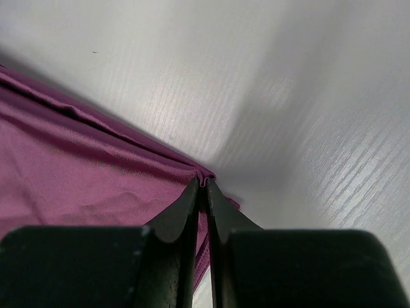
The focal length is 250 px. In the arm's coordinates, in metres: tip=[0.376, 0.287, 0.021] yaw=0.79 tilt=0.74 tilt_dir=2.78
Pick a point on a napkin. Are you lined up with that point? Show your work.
Napkin: pixel (76, 180)
Spot straight below the gripper: (201, 183)
Offset right in the image ≈ -0.098 m
Offset up in the image ≈ -0.009 m
Image right, in the arm's axes = (cos(yaw), sin(yaw)) = (cos(0.79), sin(0.79)) = (0.704, 0.710)
Image up, in the arm's axes = (-sin(yaw), cos(yaw)) = (-0.710, 0.704)
Move = offset right * image right + offset up * image up = -0.098 * (0.704, 0.710) + (-0.009) * (-0.710, 0.704) = (-0.063, -0.076) m
Target = tip + move = (0.376, 0.287) + (-0.063, -0.076) = (0.313, 0.211) m
Length of the move = sqrt((-0.063)^2 + (-0.076)^2) = 0.099 m
Lined up (within 0.02 m)? 0.099 >= 0.02, so no
